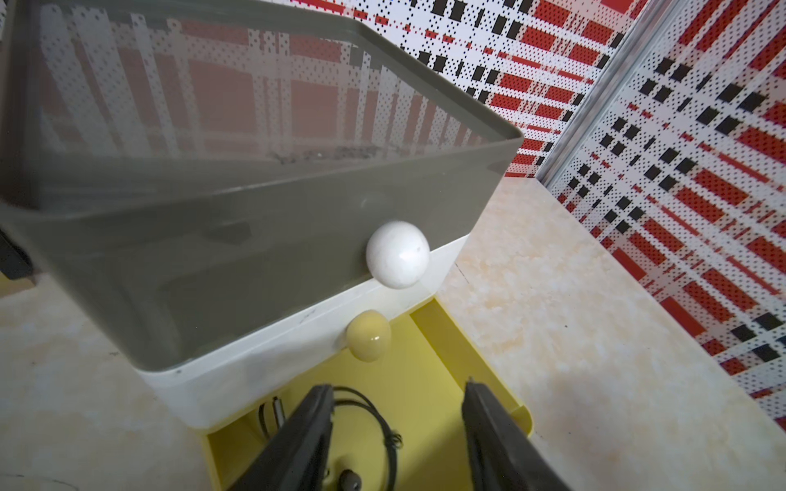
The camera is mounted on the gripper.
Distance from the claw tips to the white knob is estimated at 51 mm.
